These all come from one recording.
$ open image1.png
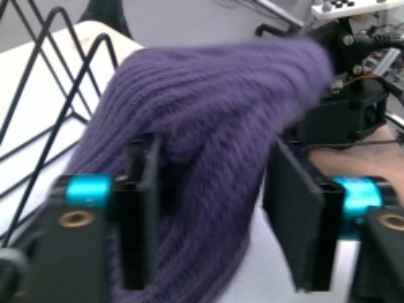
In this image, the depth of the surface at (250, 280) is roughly 0.3 m.
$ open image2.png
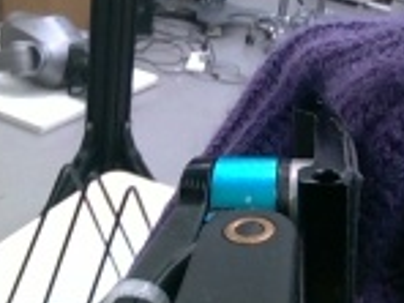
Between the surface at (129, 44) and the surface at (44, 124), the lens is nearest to the surface at (129, 44).
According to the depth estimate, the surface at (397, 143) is 0.1 m from the camera.
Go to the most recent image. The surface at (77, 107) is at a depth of 2.4 m.
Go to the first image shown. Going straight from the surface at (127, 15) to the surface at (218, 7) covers 0.7 m.
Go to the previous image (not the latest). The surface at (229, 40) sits 2.1 m from the camera.
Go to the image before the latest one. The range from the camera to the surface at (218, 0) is 2.4 m.
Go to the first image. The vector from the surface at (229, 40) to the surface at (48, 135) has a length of 1.9 m.
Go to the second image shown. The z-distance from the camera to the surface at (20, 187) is 1.9 m.
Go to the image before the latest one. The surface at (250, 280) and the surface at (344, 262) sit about 0.1 m from each other.
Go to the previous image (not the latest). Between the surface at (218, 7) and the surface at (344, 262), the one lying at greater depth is the surface at (218, 7).
